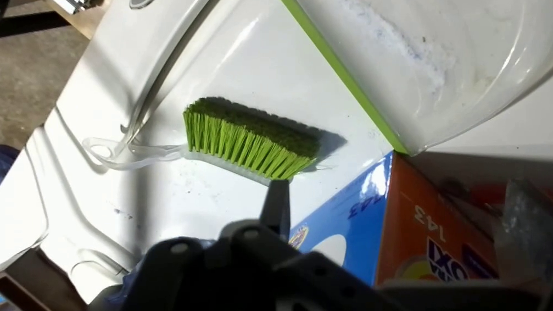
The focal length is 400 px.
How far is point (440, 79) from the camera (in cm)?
36.1
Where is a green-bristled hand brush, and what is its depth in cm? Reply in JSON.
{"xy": [245, 137], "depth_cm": 40.4}
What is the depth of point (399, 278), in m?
0.288
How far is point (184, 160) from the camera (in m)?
0.478
